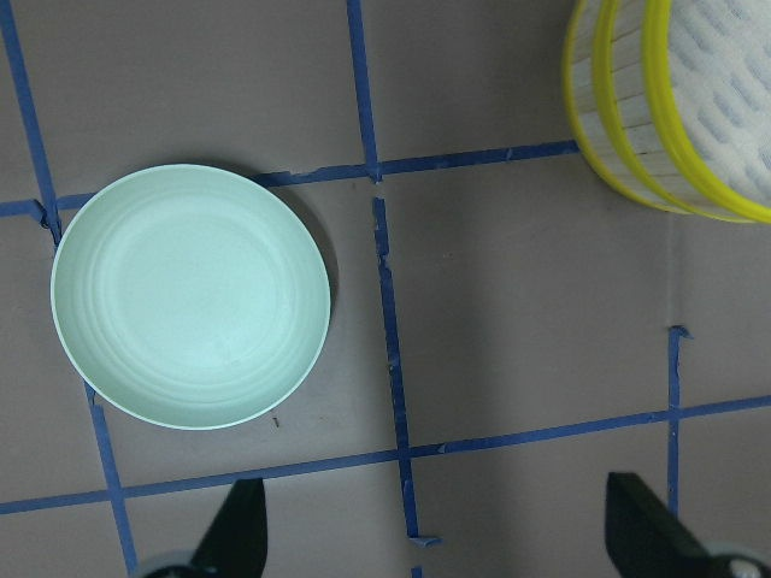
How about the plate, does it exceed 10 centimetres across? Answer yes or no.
Yes
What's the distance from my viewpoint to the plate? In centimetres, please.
43.6
